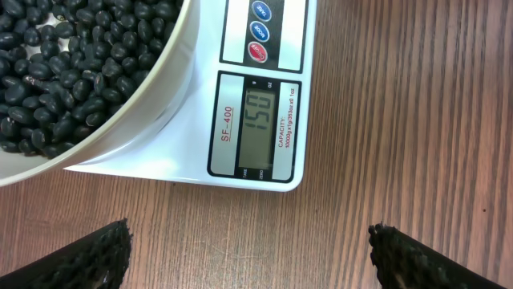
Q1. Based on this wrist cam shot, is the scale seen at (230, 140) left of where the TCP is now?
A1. yes

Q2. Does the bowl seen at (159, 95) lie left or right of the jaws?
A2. left

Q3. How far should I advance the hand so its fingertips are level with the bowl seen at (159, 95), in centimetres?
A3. about 2.8 centimetres

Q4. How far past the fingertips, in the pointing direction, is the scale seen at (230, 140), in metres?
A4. about 0.080 metres

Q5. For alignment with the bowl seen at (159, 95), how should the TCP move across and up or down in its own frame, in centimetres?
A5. 3.7 centimetres left, 4.5 centimetres up

